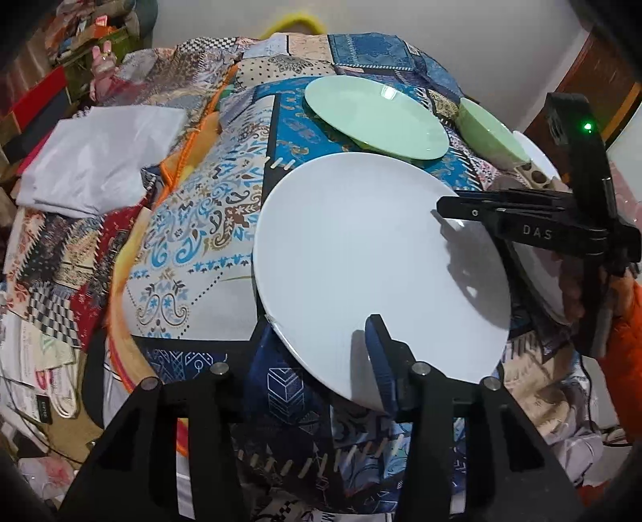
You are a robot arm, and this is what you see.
Find the depth of the white plate located at x=361, y=257.

15.2 centimeters

What is the range offset of the point at x=427, y=107 behind the point at x=147, y=303?

16.6 centimeters

Is the point at x=279, y=88 at less than 10 centimeters from the camera? Reply YES or NO.

NO

